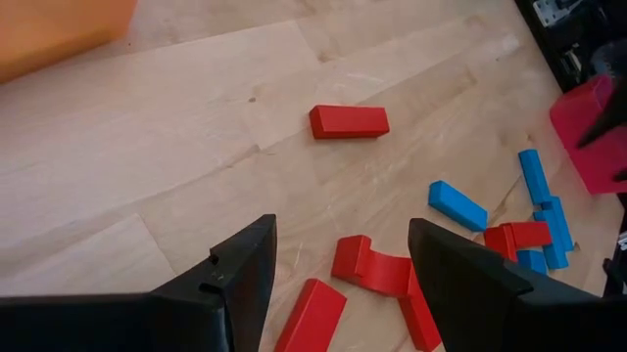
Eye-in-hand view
Query: the depth at the spot at pixel (387, 226)?
Result: 285 mm.
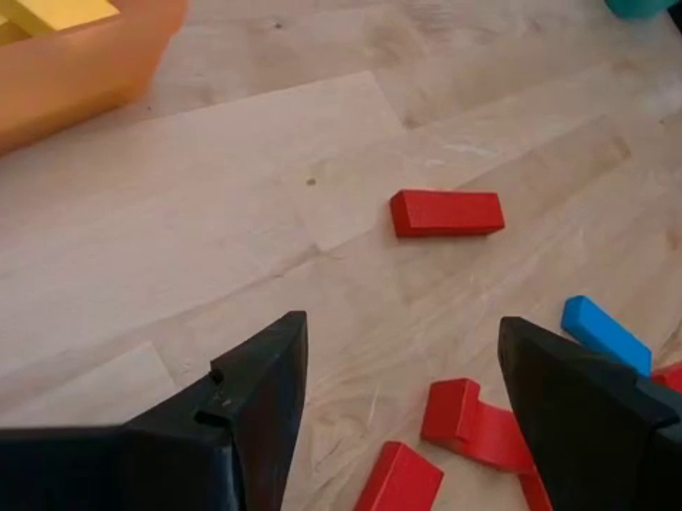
Query: the depth at the spot at pixel (563, 452)?
Result: 78 mm.
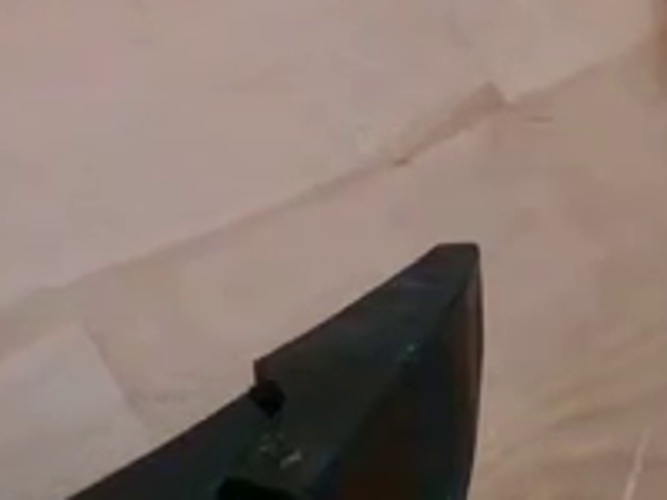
Query: the depth at the spot at pixel (305, 408)?
Result: 76 mm.
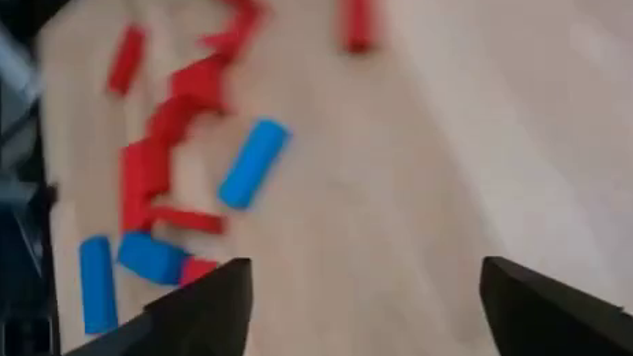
Query: the depth at the spot at pixel (476, 332)?
Result: 254 mm.
